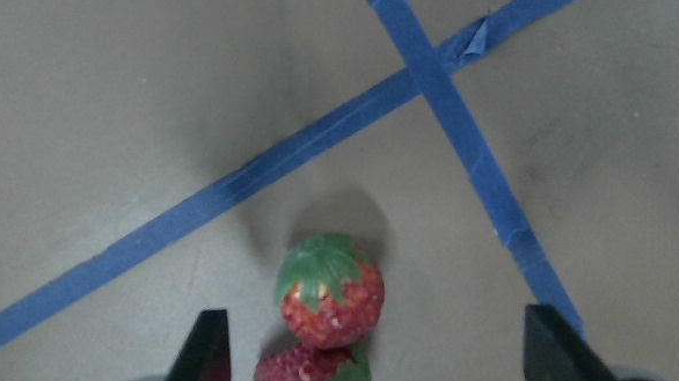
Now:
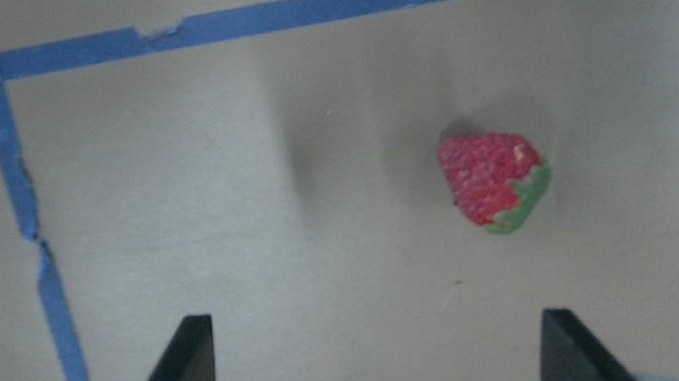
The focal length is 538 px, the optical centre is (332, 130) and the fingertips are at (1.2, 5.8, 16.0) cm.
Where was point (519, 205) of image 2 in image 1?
out of view
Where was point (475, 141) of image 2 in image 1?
[270, 371]
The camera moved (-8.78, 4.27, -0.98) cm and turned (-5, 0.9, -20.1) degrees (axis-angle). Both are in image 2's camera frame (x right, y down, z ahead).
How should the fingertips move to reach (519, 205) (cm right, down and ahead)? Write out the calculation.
Same point in image 1: out of view, so can't triangulate
Estimated depth ≈ 16.5 cm
Right of the camera = (x − centre x) × depth ÷ focal length = (519 − 332) × 16.5 ÷ 538 = 5.7 cm
Down from the camera = (y − centre y) × depth ÷ focal length = (205 − 130) × 16.5 ÷ 538 = 2.3 cm
Offset = (right, down, depth) − fingertips = (5.7, 2.3, 16.5) − (1.2, 5.8, 16.0) = (4.5, -3.5, 0.5) cm
Between the fingers? no
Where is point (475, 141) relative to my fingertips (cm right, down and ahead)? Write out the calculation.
Same point in image 1: (270, 371)
Lens distortion: small
With the camera's turn undone = (270, 371) rotated by (5, -0.9, 20.1) degrees = (195, 282)
Disparity in x = 195 − 475 = -280 px
Pixels from centre = 195 − 332 = -137 px
Depth = (focal length × move right − pixels from centre × move ahead) ÷ disparity = (538 × (-8.78) − (-137) × (-0.98)) ÷ (-280) = (-4723.64 − 134.26) ÷ (-280) = -4857.9 ÷ (-280) = 17.3 cm
Right of the camera = (x − centre x) × depth ÷ focal length = (475 − 332) × 17.3 ÷ 538 = 4.6 cm
Down from the camera = (y − centre y) × depth ÷ focal length = (141 − 130) × 17.3 ÷ 538 = 0.4 cm
Offset = (right, down, depth) − fingertips = (4.6, 0.4, 17.3) − (1.2, 5.8, 16.0) = (3.4, -5.4, 1.3) cm
Between the fingers? no
